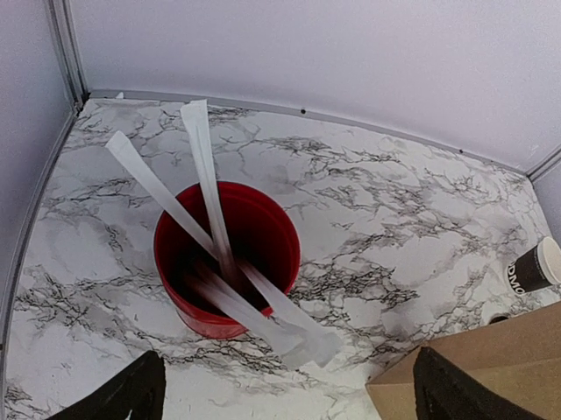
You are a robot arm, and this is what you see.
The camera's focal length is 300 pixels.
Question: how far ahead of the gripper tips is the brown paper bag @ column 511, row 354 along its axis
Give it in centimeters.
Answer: I'd say 4.9 cm.

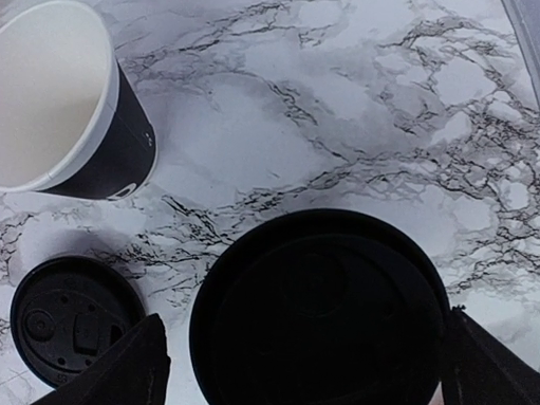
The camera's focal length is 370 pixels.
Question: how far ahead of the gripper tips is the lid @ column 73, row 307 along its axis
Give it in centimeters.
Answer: I'd say 5.1 cm.

